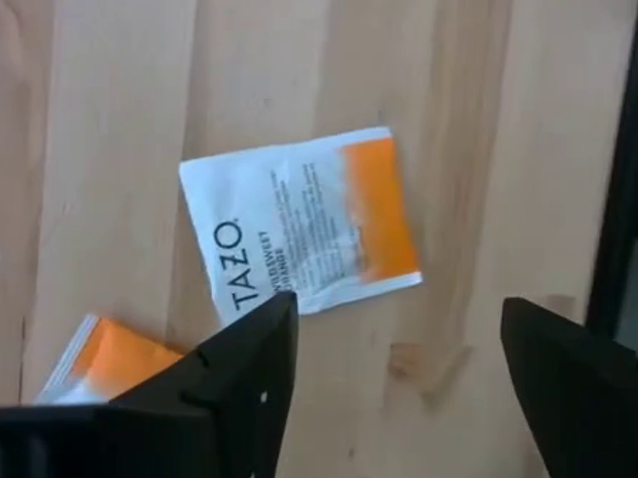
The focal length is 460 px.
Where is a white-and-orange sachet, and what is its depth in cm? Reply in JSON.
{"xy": [301, 221], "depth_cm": 18.7}
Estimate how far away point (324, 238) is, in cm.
19.0
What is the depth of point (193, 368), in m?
0.07
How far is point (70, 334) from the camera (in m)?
0.17
